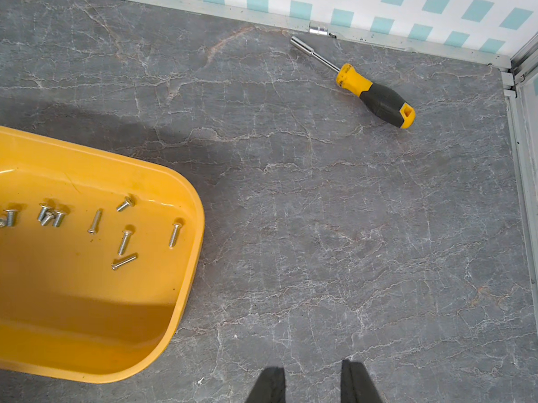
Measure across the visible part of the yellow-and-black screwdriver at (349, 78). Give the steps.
True span: about 19.0 cm
Edges: (291, 37), (412, 122)
Span in pixels = sqrt((412 - 291)^2 + (122 - 37)^2) = 148 px
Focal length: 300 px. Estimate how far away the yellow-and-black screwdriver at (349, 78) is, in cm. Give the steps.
Distance from the camera = focal length * true span / span in pixels = 300 * 19.0 / 148 = 38.5 cm
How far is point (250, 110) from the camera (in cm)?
37.4
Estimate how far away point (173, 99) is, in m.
0.36
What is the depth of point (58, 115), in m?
0.33
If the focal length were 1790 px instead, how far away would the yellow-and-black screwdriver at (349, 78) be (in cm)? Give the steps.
Distance from the camera = focal length * true span / span in pixels = 1790 * 19.0 / 148 = 229.8 cm
